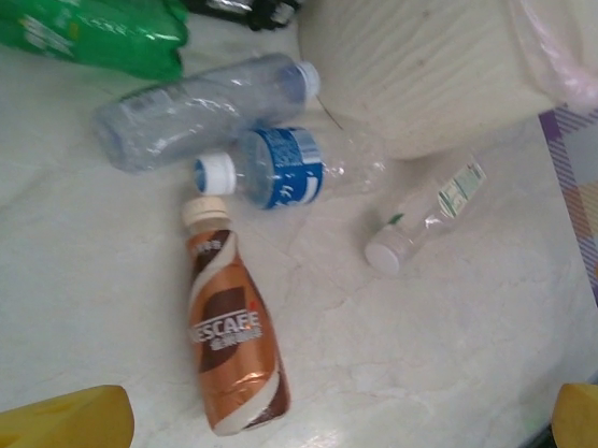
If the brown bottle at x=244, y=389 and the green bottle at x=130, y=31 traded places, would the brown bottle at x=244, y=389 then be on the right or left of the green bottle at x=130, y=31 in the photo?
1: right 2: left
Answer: 2
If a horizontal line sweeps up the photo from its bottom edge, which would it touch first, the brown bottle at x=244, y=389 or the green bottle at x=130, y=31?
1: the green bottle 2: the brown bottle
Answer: 2
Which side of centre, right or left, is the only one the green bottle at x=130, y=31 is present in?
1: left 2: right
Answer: 1
